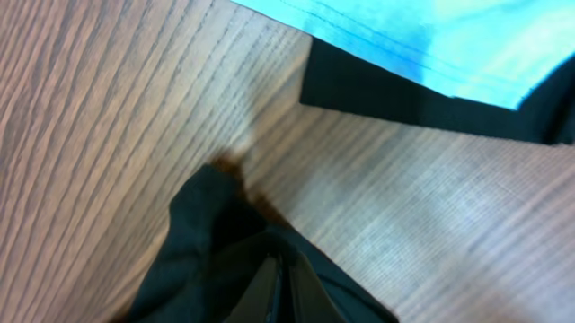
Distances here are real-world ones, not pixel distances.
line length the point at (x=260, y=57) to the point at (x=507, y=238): 19 centimetres
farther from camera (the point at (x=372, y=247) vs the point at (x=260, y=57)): the point at (x=372, y=247)
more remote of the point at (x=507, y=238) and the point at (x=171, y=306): the point at (x=171, y=306)
